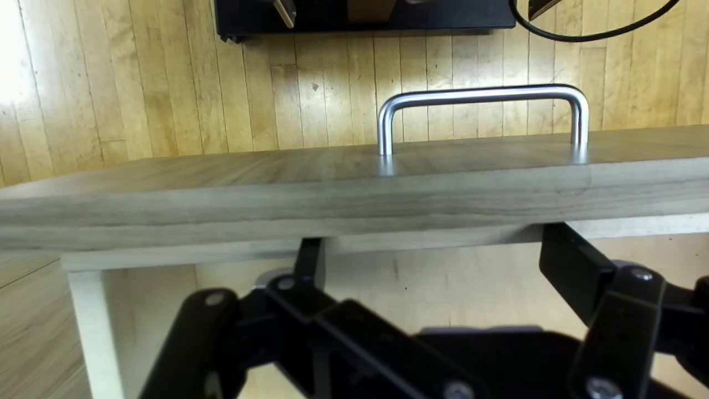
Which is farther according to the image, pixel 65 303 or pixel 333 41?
pixel 333 41

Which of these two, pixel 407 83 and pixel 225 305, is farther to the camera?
pixel 407 83

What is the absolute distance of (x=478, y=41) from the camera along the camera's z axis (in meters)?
0.903

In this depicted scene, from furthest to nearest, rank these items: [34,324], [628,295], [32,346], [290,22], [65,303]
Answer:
1. [65,303]
2. [34,324]
3. [32,346]
4. [290,22]
5. [628,295]

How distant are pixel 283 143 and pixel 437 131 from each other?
35.4 centimetres

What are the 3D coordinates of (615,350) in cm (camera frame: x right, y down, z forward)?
(4.9, 3.0, 7.8)

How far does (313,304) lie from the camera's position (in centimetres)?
10.1

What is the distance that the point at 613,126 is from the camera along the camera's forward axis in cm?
94.3

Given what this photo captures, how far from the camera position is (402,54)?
902 mm

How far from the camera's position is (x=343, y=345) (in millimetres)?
85

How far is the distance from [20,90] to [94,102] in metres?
0.163

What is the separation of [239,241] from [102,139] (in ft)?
3.150

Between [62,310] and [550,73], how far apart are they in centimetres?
101.9

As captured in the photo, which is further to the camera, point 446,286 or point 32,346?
point 32,346

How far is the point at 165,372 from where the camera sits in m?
0.080

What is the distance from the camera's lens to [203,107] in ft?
2.987

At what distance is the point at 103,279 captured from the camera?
0.161m

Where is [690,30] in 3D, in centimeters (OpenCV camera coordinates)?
(74.7, -36.8, 90.8)

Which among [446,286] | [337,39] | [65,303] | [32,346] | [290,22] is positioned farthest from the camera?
[337,39]

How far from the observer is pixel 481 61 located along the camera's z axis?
35.83 inches

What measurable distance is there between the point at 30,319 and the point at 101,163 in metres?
0.478

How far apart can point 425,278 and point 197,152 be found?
2.624 feet

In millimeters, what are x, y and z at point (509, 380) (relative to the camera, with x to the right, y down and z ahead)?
(30, 36, 79)
